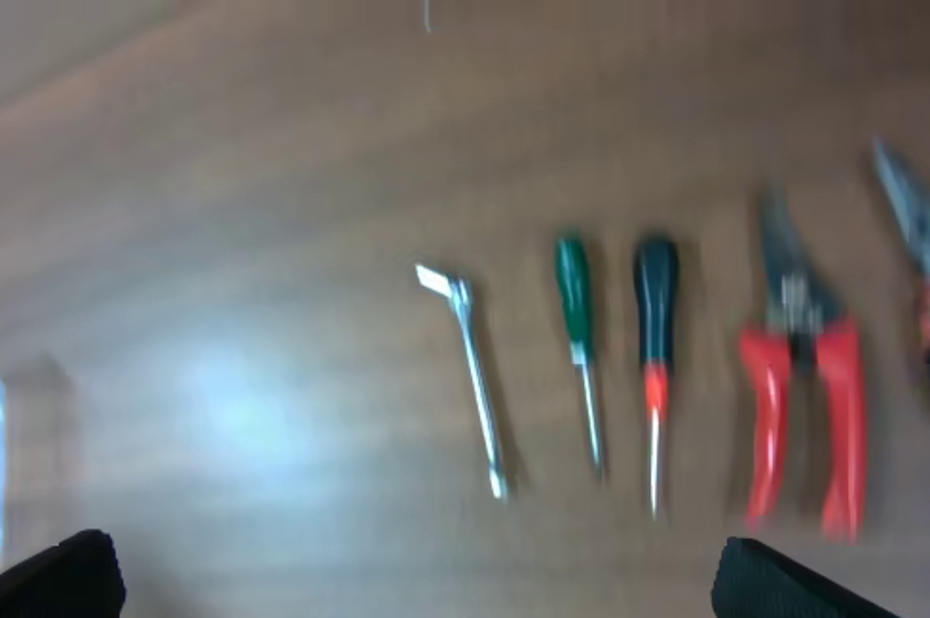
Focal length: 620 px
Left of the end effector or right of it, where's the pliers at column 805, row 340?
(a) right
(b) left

(a) right

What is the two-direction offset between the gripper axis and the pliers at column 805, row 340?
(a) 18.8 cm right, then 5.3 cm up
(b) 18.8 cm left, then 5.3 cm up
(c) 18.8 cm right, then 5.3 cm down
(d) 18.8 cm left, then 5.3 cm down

(c) 18.8 cm right, then 5.3 cm down

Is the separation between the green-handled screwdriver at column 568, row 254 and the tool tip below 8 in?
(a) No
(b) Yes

(a) No

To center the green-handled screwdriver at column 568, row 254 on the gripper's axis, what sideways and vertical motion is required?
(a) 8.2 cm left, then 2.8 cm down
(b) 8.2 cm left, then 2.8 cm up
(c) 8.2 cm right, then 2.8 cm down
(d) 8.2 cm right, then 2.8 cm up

(c) 8.2 cm right, then 2.8 cm down

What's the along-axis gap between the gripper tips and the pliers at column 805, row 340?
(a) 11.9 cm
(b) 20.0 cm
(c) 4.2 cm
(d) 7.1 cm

(b) 20.0 cm

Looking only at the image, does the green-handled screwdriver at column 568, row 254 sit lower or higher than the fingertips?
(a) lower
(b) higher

(b) higher

